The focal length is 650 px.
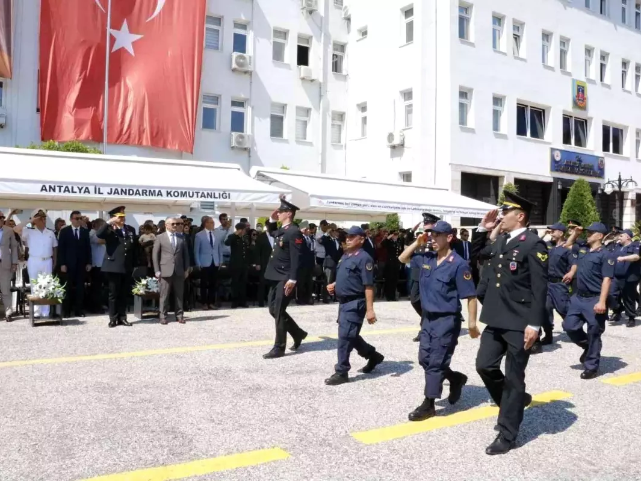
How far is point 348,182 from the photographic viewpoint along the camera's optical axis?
17.9 metres

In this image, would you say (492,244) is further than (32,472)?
Yes

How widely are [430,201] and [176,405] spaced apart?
1300cm

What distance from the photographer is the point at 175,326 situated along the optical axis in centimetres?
1124

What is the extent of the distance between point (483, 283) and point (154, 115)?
1946 centimetres

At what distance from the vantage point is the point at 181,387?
6765 millimetres

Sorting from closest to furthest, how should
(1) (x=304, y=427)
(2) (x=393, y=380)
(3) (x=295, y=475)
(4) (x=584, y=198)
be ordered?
1. (3) (x=295, y=475)
2. (1) (x=304, y=427)
3. (2) (x=393, y=380)
4. (4) (x=584, y=198)

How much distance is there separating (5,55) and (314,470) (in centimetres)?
2078

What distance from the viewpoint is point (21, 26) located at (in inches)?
859

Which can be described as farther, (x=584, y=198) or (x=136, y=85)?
(x=584, y=198)

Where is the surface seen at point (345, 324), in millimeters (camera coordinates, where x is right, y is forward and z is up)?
(275, 7064, -909)

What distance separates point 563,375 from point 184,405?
4.45 meters

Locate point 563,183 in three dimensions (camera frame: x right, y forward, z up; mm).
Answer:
(11700, 31137, 2723)

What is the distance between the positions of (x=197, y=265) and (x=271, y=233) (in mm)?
4154

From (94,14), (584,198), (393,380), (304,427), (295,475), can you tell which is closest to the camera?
(295,475)

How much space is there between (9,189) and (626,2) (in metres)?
34.1

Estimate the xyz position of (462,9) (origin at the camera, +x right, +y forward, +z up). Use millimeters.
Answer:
(6026, 27504, 9779)

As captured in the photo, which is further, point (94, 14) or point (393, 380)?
point (94, 14)

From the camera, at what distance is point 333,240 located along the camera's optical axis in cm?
1552

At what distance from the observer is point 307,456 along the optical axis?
4720 mm

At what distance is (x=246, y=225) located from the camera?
579 inches

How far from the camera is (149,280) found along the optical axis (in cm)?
1188

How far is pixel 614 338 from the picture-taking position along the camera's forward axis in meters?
10.9
